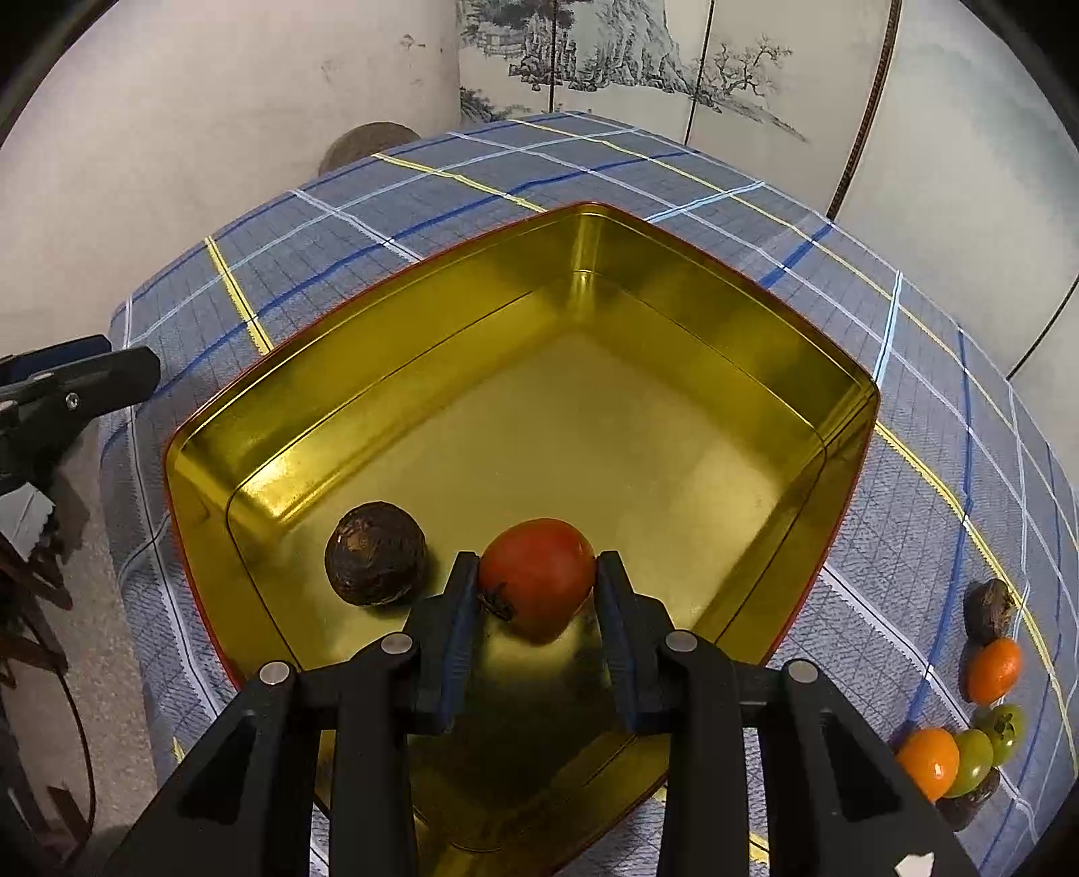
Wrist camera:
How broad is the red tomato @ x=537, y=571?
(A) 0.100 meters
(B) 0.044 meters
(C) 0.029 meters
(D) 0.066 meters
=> C
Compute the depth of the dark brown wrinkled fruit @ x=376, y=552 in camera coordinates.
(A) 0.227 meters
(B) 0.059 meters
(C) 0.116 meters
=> C
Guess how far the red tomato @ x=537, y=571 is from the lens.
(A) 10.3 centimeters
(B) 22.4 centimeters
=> A
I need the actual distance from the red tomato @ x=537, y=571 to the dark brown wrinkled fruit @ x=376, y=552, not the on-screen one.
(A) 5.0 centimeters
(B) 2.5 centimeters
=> A
